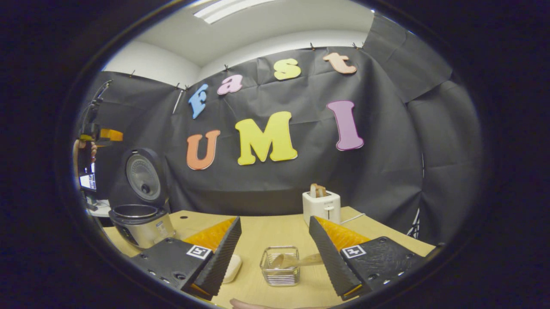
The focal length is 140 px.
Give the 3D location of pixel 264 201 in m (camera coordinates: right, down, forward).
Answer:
(-0.065, 0.280, 0.744)

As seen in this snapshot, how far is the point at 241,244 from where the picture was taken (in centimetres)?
39.3

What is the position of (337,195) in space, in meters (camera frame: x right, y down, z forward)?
(0.234, 0.165, 0.473)

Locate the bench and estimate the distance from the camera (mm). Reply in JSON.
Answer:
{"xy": [275, 234], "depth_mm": 487}

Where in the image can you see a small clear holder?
(280, 266)

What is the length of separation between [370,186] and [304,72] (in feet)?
3.147

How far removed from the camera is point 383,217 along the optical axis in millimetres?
550

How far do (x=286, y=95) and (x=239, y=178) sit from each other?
665 millimetres

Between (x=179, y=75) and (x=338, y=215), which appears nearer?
(x=338, y=215)

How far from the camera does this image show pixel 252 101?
87.2 centimetres

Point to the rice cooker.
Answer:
[139, 206]

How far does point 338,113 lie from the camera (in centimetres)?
68.7

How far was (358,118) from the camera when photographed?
0.654 m

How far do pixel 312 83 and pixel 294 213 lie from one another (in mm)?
929

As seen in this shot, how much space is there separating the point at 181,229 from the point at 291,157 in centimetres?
72.8

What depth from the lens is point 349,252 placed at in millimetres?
61

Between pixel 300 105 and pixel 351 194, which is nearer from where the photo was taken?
pixel 351 194

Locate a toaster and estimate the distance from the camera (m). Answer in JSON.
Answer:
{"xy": [321, 206], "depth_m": 0.452}

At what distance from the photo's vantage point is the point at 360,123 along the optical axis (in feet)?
2.130

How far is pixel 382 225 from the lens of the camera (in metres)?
0.350

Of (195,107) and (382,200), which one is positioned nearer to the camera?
(382,200)
